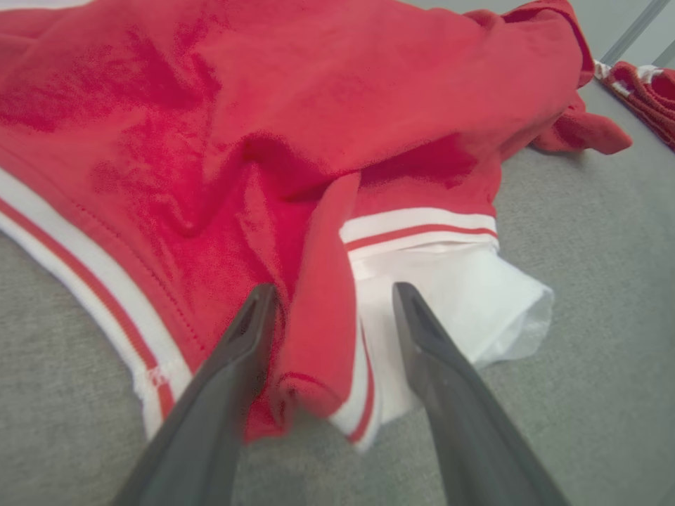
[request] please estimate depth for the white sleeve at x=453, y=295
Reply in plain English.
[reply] The distance between the lens and the white sleeve at x=453, y=295 is 12.7 centimetres.
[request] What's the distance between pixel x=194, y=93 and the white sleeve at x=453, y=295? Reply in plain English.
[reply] The estimated distance from the white sleeve at x=453, y=295 to pixel x=194, y=93 is 12.9 centimetres.
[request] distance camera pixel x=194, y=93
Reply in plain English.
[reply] Pixel x=194, y=93 appears at a camera distance of 13.9 centimetres.
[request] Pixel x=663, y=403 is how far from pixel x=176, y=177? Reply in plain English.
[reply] The segment joining pixel x=176, y=177 and pixel x=663, y=403 has a length of 25.2 centimetres.
